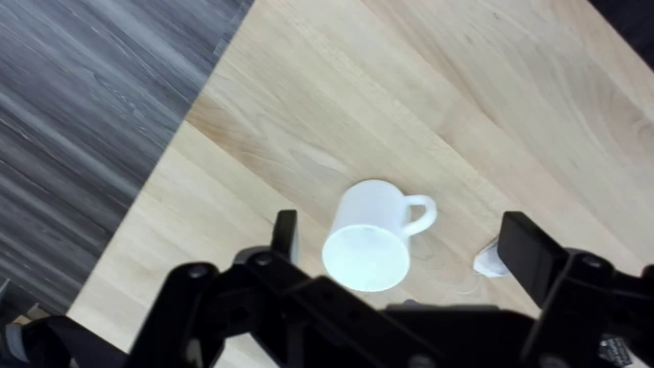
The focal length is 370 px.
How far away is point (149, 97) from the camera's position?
1.450m

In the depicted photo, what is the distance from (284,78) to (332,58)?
52 millimetres

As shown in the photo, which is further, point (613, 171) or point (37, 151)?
point (37, 151)

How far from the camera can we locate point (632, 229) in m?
0.368

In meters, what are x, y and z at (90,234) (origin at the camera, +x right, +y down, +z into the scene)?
(-1.217, 0.253, 1.912)

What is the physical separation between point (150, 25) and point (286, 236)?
144.7 cm

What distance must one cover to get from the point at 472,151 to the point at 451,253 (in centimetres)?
12.7

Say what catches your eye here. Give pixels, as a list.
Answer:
- teabag (491, 261)

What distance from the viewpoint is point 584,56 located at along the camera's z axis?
305mm

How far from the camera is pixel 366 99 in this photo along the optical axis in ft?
1.177

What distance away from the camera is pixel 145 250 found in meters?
0.527

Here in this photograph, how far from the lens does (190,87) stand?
139.6cm

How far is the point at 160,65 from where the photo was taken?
137.4cm

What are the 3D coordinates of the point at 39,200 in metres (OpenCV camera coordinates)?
(-1.433, 0.073, 1.856)

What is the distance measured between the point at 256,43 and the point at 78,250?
2.120 metres

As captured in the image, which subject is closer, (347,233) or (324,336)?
(324,336)

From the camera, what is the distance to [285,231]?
0.445ft

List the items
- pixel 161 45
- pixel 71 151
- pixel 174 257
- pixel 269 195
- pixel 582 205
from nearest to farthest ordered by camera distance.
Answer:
1. pixel 582 205
2. pixel 269 195
3. pixel 174 257
4. pixel 161 45
5. pixel 71 151
